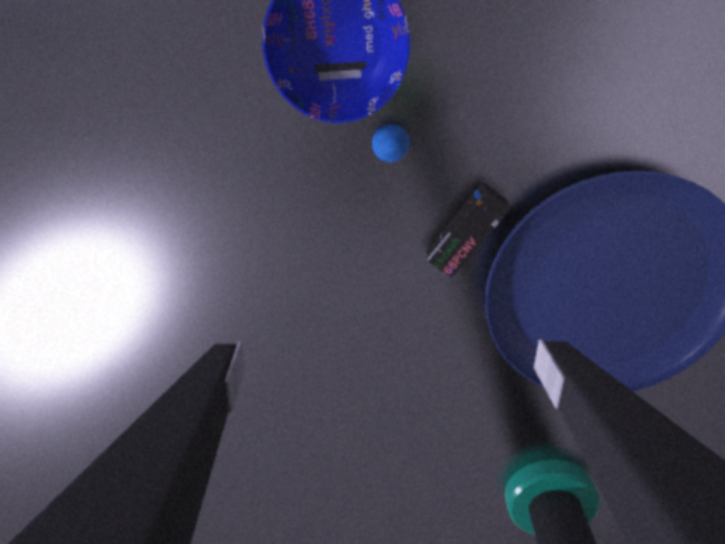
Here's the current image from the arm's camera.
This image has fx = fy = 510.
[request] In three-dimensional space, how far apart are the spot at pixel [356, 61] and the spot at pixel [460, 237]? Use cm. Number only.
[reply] 15
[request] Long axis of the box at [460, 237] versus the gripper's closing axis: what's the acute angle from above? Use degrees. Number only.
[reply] 56
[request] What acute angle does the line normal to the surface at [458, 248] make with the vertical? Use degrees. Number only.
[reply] 0
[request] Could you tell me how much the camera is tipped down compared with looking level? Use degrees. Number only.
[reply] 65
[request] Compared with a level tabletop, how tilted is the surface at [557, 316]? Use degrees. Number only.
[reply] 0
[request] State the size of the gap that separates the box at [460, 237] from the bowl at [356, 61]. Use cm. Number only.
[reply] 10
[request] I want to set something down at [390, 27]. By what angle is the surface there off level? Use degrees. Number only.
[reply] 45
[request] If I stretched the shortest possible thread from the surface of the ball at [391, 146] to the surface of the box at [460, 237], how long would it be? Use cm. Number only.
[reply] 6
